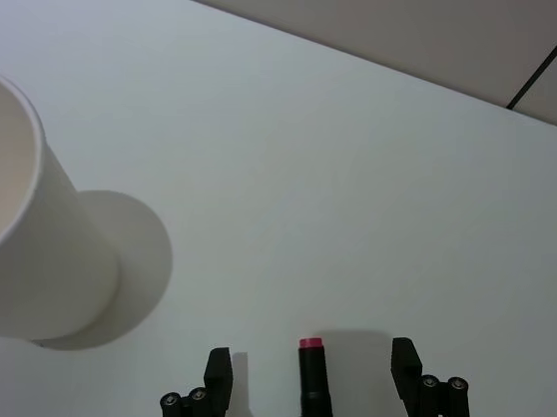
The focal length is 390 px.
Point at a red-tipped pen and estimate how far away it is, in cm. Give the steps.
Pixel: (312, 384)
Opposite edges: (300, 388), (327, 386)
Apparent size = √((327 - 300)² + (388 - 386)²) = 27 px
Actual size ≈ 1.4 cm
Depth = focal length · actual size / apparent size = 390 · 1.4 / 27 = 20.2 cm
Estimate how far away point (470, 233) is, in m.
0.26
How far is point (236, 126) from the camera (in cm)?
26.9
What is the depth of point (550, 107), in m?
0.29
